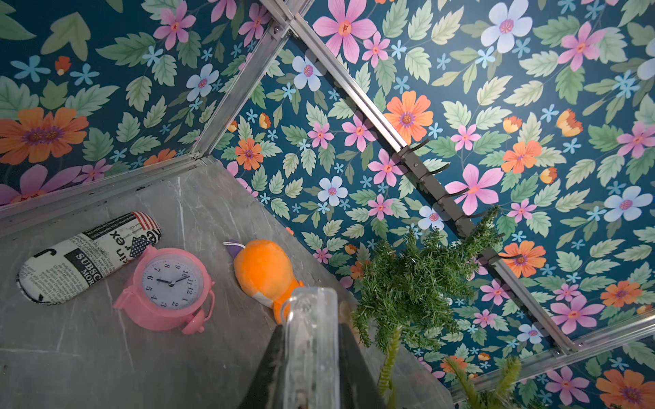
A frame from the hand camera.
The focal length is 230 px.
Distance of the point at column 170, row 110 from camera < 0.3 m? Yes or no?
no
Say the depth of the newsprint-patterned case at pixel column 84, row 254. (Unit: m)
approximately 0.280 m
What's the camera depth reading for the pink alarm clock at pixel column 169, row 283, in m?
approximately 0.330 m
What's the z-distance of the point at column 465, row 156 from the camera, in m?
approximately 0.579 m
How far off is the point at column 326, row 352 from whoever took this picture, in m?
approximately 0.078 m
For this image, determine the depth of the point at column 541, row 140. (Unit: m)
approximately 0.537 m
